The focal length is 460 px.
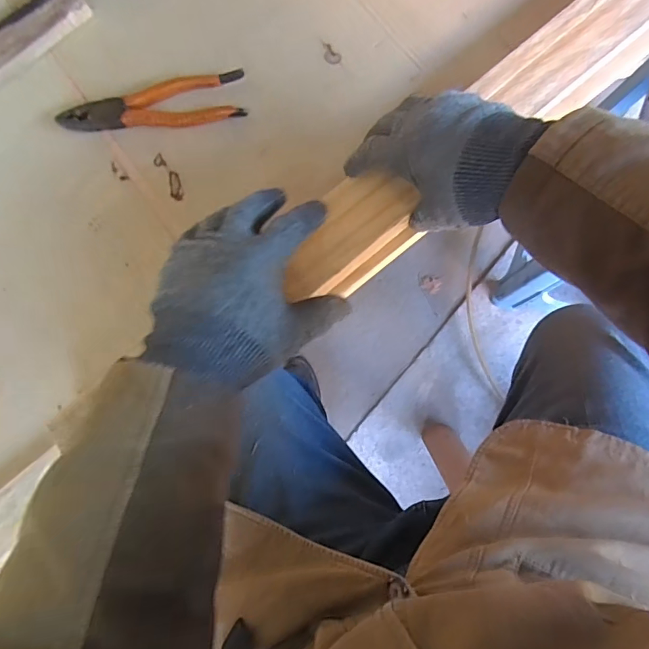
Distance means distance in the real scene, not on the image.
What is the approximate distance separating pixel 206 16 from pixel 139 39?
0.08 metres

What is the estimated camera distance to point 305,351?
3.368 ft

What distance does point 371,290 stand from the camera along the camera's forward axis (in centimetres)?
106.5

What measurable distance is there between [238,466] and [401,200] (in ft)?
1.02

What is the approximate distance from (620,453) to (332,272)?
322 mm

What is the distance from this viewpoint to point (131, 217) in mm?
470

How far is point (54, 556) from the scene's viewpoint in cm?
22.9

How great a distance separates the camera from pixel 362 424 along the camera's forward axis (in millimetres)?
1006

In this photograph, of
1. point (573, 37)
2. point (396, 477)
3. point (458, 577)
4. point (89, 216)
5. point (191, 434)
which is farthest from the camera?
point (396, 477)

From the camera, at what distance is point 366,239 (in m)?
0.39

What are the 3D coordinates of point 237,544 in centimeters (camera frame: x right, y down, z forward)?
(-8.3, 21.0, 43.7)

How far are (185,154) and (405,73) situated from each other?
23.7 cm

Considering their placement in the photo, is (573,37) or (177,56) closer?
(573,37)

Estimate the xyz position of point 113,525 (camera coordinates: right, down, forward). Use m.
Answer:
(-0.109, 0.104, 0.235)

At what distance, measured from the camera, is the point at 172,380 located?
0.850 ft

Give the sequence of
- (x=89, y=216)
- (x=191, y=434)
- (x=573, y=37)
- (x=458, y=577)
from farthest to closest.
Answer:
(x=89, y=216), (x=573, y=37), (x=458, y=577), (x=191, y=434)

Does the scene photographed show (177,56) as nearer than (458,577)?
No

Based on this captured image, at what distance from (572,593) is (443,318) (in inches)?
31.24

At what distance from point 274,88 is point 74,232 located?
25.5cm

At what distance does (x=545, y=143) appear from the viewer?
27.4cm

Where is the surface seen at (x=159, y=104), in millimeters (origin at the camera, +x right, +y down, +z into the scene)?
(-169, -225, 466)

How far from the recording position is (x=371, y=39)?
468mm

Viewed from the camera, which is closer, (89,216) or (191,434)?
(191,434)
